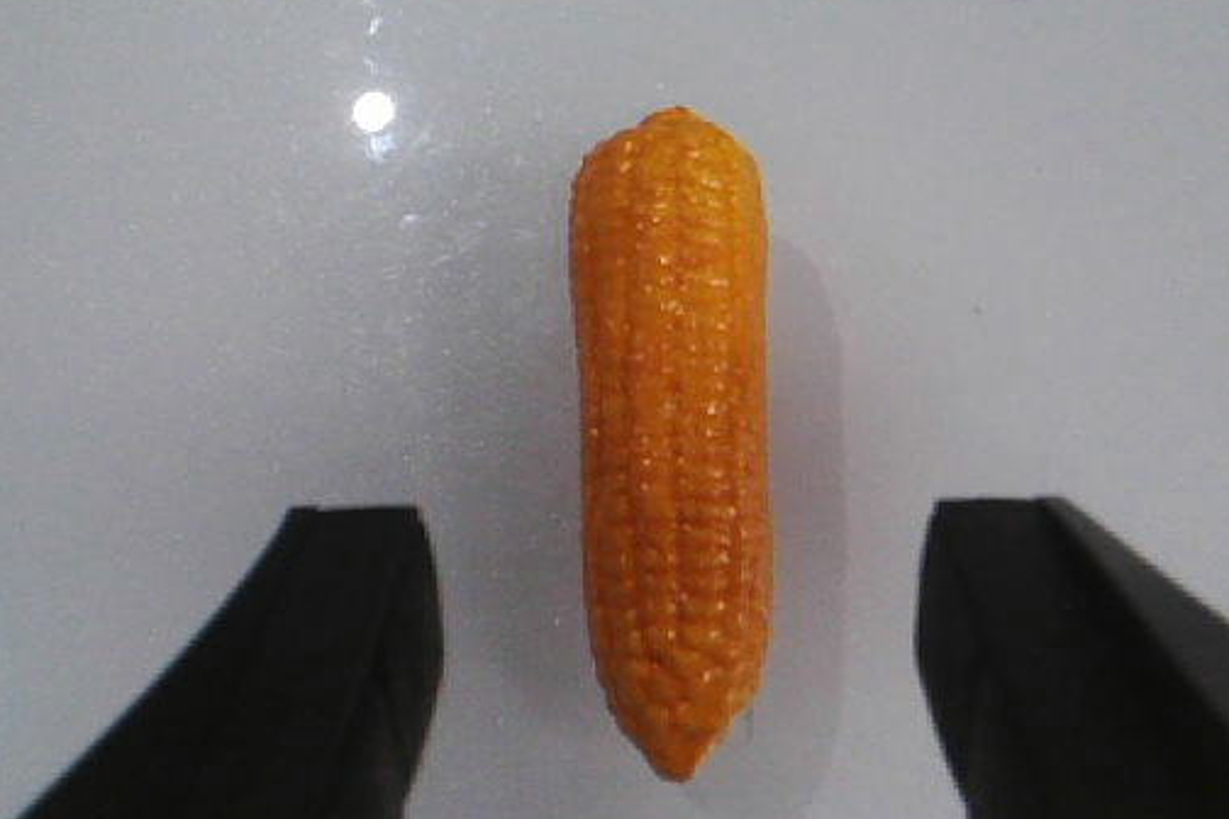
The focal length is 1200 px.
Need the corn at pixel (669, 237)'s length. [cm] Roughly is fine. 14 cm.
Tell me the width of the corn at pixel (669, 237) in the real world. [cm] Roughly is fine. 4 cm.
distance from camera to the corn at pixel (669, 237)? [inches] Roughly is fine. 10 in.
